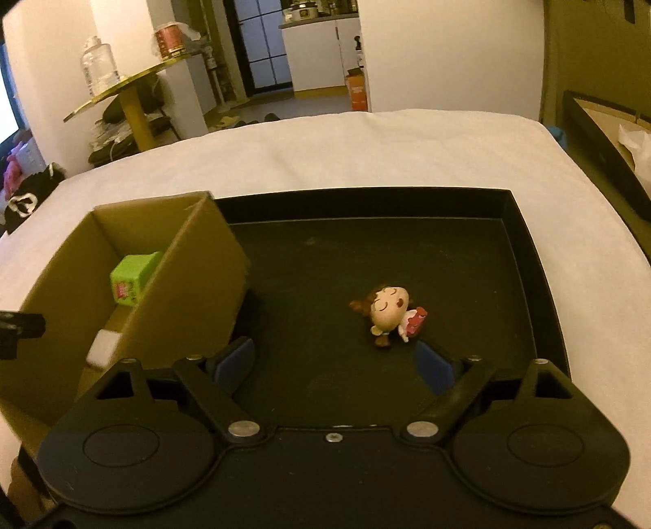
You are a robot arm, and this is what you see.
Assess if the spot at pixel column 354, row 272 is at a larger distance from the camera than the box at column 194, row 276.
Yes

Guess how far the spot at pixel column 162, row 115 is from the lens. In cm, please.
138.5cm

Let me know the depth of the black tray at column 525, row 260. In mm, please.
207mm

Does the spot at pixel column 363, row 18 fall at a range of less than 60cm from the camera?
No

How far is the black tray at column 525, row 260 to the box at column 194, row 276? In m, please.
0.237m

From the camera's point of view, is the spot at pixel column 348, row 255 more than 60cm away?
No

